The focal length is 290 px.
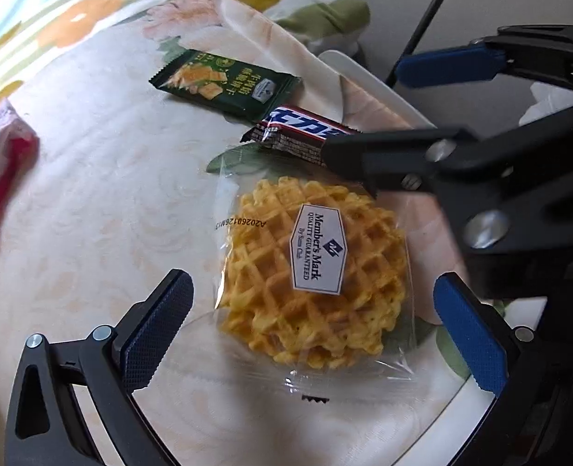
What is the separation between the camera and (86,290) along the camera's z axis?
0.14 metres

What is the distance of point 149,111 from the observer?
185 mm

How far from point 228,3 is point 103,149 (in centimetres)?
19.7

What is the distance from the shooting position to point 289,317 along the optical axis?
0.10 meters

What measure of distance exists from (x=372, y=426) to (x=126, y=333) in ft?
0.42

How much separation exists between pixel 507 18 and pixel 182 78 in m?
0.61

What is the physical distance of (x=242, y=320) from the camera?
0.12 metres

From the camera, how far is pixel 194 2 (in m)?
0.23

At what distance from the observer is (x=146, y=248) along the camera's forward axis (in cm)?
15.3

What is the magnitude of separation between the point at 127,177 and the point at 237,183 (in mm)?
76

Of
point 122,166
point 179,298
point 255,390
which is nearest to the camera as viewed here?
point 179,298

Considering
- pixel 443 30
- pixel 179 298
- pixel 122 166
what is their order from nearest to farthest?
pixel 179 298, pixel 122 166, pixel 443 30

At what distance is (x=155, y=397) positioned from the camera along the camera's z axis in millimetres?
127

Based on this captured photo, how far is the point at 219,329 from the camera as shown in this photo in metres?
0.14

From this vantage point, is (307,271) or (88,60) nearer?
(307,271)

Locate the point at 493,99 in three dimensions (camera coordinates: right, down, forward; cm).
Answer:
(45.9, -28.4, 45.9)

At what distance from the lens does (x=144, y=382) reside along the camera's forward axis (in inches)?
2.92

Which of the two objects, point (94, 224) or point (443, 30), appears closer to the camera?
point (94, 224)

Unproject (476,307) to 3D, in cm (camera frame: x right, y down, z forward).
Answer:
(5.9, 2.6, 7.5)

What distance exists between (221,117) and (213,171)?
45 mm

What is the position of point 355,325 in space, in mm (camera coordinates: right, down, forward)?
(26, 36, 104)

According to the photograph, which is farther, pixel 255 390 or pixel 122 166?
pixel 122 166

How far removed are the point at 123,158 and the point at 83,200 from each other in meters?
0.04
